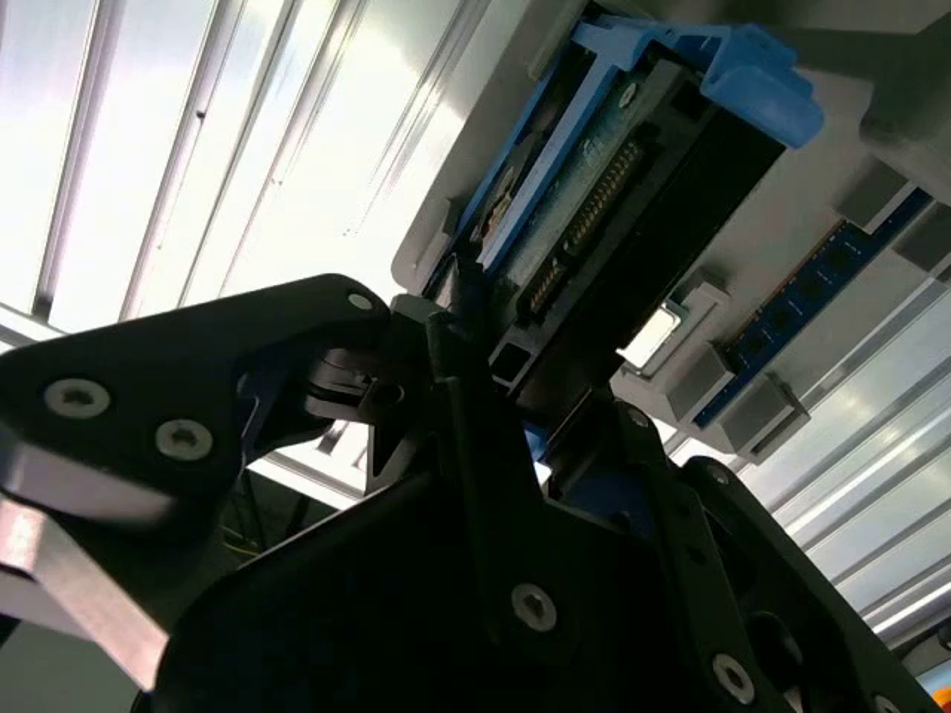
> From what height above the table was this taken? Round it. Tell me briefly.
It's 26 centimeters up.
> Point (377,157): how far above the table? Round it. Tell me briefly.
It's 0 centimeters up.
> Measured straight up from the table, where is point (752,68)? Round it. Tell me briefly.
It's 17 centimeters up.
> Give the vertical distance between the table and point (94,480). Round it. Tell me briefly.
It's 21 centimeters up.
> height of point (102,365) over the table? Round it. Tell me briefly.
It's 20 centimeters up.
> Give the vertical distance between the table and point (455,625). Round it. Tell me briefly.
Its height is 22 centimeters.
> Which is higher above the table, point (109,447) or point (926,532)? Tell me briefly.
It's point (109,447).
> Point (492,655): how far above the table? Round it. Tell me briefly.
Its height is 22 centimeters.
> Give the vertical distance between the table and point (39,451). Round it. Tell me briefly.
It's 21 centimeters up.
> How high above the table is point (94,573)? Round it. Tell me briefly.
Its height is 22 centimeters.
